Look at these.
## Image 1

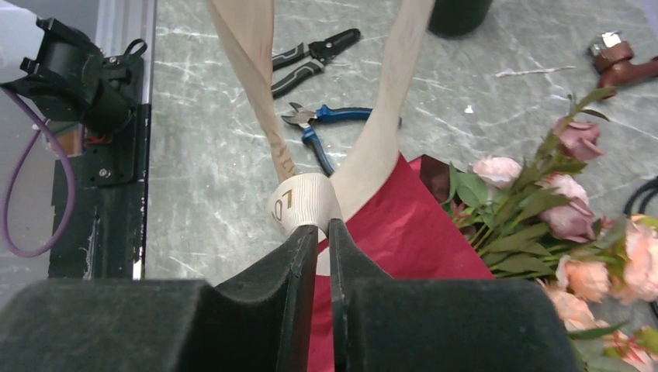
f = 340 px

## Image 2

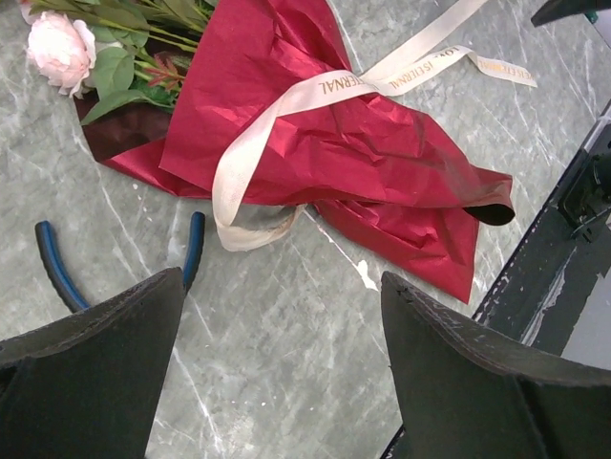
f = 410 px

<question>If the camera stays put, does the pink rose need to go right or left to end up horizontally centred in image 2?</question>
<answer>right</answer>
